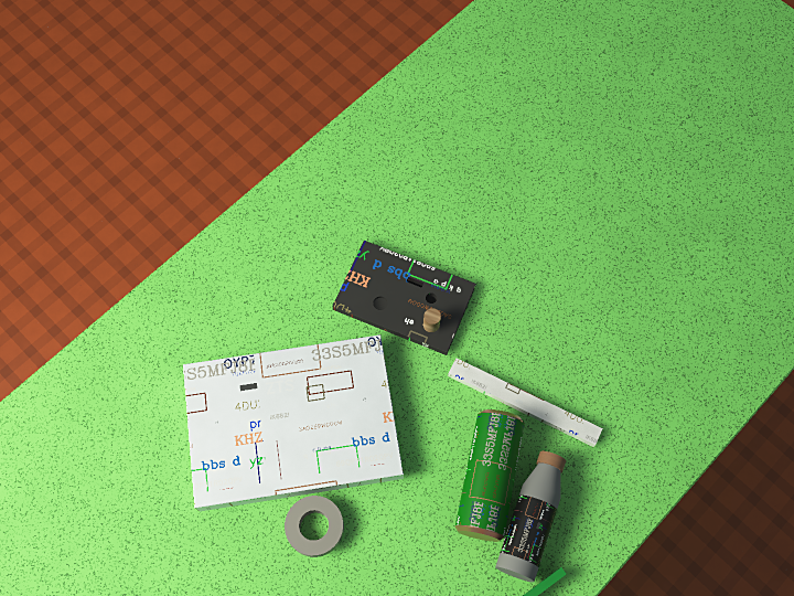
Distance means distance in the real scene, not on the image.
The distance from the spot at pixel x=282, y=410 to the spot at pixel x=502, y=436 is 10 inches.
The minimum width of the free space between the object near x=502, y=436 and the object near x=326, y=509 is 5 inches.
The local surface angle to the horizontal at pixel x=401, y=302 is 0 deg.
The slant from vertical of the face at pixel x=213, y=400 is 90 deg.
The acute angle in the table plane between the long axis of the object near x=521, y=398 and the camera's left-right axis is 27 deg.
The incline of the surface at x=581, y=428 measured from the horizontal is 0 deg.
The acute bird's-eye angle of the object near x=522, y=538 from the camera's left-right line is 69 deg.
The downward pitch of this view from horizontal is 69 deg.
